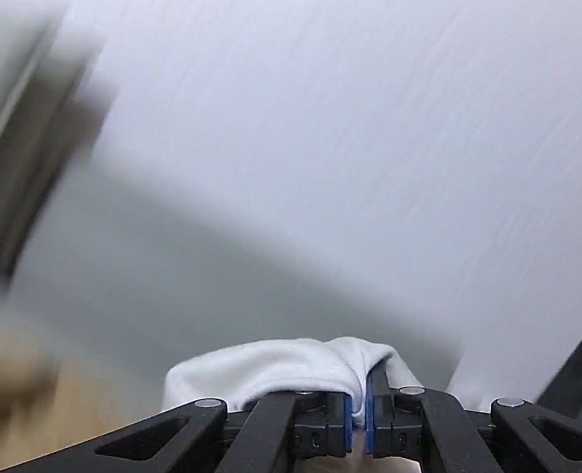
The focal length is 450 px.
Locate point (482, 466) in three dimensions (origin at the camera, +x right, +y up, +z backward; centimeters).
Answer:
(3.2, -4.0, -6.5)

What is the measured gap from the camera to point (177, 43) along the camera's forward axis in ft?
2.96

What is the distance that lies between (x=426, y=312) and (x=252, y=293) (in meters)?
0.42

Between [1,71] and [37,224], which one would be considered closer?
[1,71]

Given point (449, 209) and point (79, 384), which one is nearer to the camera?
point (79, 384)

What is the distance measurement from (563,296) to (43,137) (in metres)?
1.25

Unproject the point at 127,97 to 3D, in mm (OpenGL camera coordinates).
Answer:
(-374, 311, -936)

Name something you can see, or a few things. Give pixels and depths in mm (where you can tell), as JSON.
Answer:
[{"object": "white garment", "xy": [288, 367]}, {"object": "grey sofa backrest", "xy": [172, 256], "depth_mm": 867}]

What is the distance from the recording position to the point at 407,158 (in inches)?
36.89

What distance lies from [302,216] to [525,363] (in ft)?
2.32

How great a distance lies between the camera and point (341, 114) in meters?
0.92

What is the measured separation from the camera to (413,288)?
3.309 ft

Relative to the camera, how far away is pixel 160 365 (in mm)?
818

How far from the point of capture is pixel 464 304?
1012 mm

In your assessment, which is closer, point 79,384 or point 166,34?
point 79,384

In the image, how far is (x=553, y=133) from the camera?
89.3 centimetres

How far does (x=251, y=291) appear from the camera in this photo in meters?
0.88

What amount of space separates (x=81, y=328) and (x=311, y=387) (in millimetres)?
808
